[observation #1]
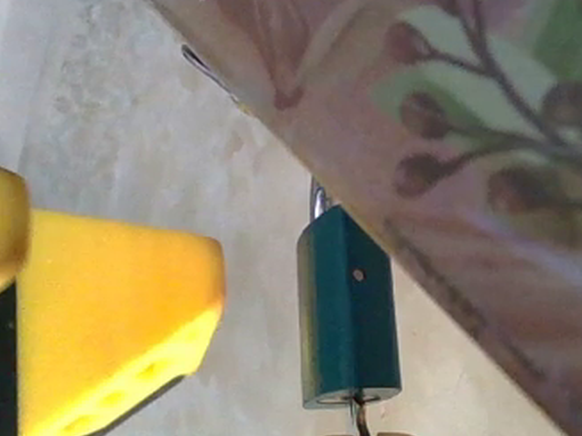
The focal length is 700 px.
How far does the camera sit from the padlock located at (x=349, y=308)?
Looking through the camera, the padlock located at (x=349, y=308) is about 3.4 inches away.
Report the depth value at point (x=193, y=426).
The estimated depth of point (x=193, y=426) from the camera is 9.6 inches.
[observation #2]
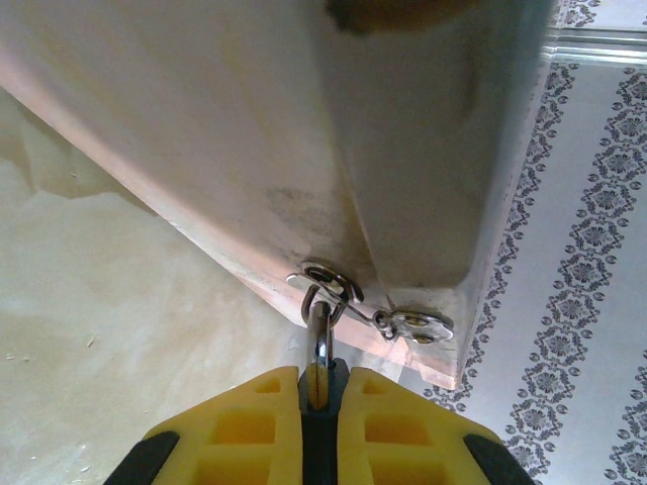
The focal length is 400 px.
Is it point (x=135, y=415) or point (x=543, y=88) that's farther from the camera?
Between point (x=135, y=415) and point (x=543, y=88), the greater distance from the camera belongs to point (x=543, y=88).
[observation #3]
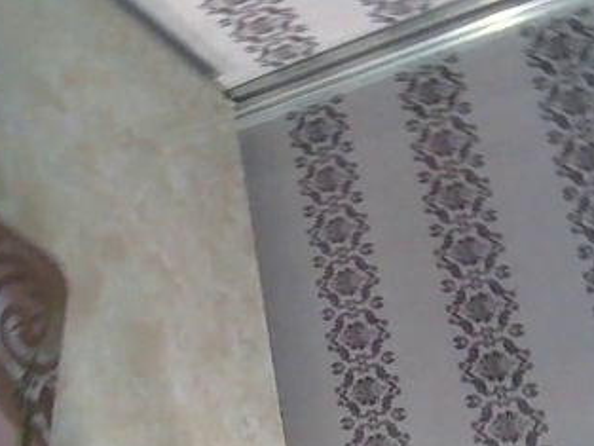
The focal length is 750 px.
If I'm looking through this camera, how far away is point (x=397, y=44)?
Along the camera's viewing axis, point (x=397, y=44) is 32.6 inches out.
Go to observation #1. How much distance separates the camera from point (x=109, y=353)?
The depth at point (x=109, y=353) is 6.0 inches.
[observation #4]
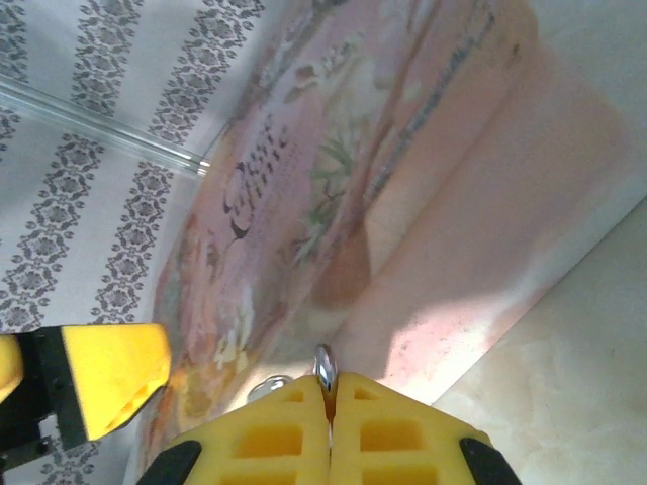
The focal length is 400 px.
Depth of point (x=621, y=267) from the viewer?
The range from the camera to point (x=621, y=267) is 4.7 inches.
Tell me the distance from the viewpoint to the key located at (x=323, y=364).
The picture puts the key located at (x=323, y=364) at a depth of 3.5 inches.
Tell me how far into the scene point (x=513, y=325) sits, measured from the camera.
Measured from the camera, point (x=513, y=325) is 5.6 inches away.
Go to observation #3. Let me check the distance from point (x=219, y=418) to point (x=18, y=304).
The real-world distance between point (x=219, y=418) and point (x=18, y=304) is approximately 13.2 inches.
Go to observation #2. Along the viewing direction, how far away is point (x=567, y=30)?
From the lens, point (x=567, y=30) is about 25.1 inches away.
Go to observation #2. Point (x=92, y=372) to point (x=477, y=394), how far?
From point (x=92, y=372) to point (x=477, y=394) it is 25.7 inches.
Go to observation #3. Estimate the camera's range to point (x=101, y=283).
The distance between the lens and point (x=101, y=283) is 20.4 inches.
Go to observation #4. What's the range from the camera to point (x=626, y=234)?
Measured from the camera, point (x=626, y=234) is 4.8 inches away.
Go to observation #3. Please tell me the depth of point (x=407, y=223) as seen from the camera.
The range from the camera to point (x=407, y=223) is 31.6 inches.
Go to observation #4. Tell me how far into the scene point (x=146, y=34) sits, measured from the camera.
The camera is separated from point (x=146, y=34) by 22.4 inches.
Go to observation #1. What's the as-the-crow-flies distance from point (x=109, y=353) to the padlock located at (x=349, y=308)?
A string stretched from point (x=109, y=353) to the padlock located at (x=349, y=308) would measure 3.2 inches.
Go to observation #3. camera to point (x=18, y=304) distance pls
The estimated depth of point (x=18, y=304) from the camera is 12.2 inches.
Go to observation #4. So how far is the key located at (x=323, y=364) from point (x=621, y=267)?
Measured in 3D, the distance from the key located at (x=323, y=364) to point (x=621, y=267) is 3.8 inches.
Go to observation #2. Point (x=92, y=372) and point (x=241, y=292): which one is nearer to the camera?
Checking point (x=92, y=372) against point (x=241, y=292), the one with less depth is point (x=92, y=372).
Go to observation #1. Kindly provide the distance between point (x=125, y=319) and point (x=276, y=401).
distance from point (x=125, y=319) to point (x=276, y=401) is roughly 2.6 inches
